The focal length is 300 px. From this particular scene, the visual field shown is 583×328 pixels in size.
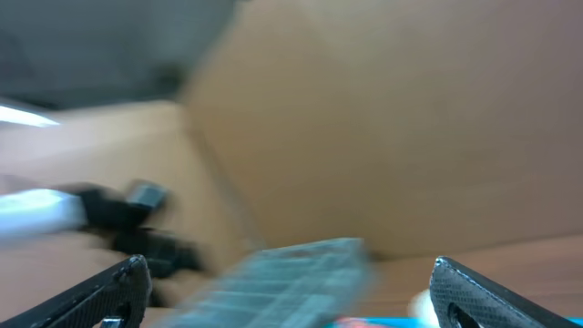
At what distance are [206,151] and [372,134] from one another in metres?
0.680

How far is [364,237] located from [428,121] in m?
0.355

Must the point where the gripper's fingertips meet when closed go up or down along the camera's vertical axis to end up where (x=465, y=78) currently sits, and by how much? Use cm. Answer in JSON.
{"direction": "up", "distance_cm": 18.4}

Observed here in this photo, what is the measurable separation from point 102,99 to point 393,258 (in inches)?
75.76

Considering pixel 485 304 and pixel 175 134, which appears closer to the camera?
pixel 485 304

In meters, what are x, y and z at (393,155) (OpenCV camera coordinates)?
(0.231, -0.017, 0.656)

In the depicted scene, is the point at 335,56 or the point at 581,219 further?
the point at 335,56

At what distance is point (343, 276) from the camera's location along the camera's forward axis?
0.635 m

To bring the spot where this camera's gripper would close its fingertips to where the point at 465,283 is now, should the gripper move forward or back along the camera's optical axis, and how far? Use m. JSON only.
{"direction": "back", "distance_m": 0.018}

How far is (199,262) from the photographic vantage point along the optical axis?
54.2 centimetres

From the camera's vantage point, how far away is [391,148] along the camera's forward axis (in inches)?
25.75

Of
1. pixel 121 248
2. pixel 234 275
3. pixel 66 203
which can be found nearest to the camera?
pixel 66 203

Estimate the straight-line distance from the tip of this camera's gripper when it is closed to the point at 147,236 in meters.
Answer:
0.469

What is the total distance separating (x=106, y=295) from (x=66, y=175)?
39.81 inches

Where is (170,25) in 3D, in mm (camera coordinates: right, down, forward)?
(-649, -752, 1612)

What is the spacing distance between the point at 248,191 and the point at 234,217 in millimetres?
156

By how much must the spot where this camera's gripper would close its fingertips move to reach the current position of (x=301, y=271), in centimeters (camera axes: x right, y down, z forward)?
(3.8, 27.8, 75.1)

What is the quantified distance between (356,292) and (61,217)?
556 millimetres

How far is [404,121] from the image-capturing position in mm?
614

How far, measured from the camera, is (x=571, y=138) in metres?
0.461

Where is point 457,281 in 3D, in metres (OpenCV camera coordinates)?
(0.046, 0.032, 0.080)

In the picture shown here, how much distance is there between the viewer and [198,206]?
3.530ft

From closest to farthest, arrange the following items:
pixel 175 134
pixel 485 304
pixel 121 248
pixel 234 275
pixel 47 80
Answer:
pixel 485 304, pixel 121 248, pixel 234 275, pixel 175 134, pixel 47 80

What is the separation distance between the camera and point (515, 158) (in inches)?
20.28

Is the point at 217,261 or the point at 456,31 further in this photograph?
the point at 217,261

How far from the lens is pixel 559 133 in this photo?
46.7 cm

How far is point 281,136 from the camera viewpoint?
2.781ft
